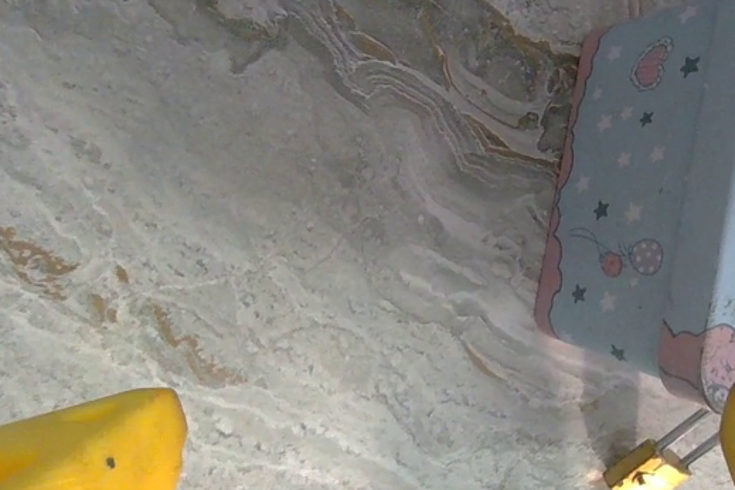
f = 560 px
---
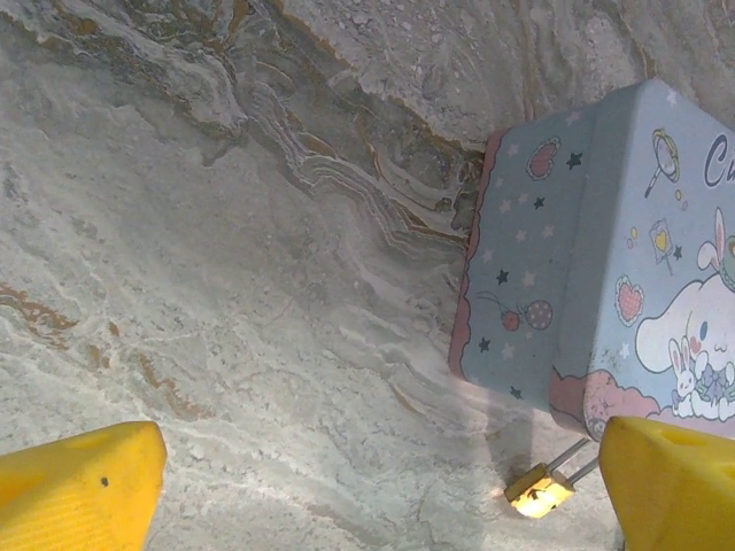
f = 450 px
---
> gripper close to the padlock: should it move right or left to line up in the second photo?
Right
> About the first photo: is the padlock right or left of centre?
Right
